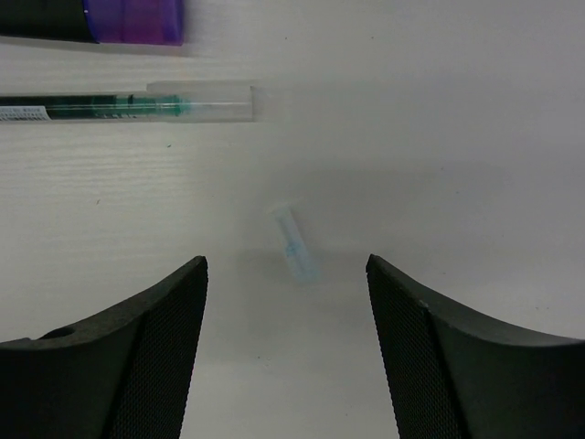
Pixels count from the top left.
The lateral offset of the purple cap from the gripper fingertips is 2 in left.
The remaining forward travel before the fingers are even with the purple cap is 2 in.
